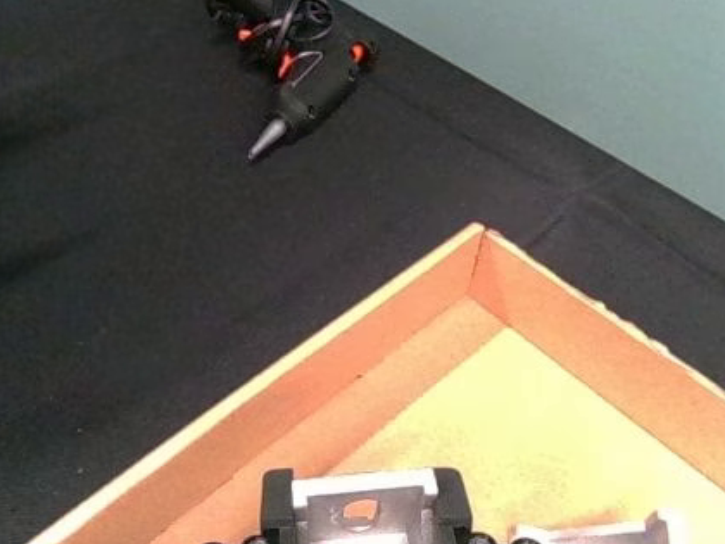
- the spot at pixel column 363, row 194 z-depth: 34.6 cm
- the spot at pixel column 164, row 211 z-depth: 32.8 cm
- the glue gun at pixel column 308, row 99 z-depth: 36.3 cm
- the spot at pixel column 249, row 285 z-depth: 30.2 cm
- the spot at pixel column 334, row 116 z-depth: 38.5 cm
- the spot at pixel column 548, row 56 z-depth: 70.6 cm
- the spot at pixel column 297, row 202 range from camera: 33.8 cm
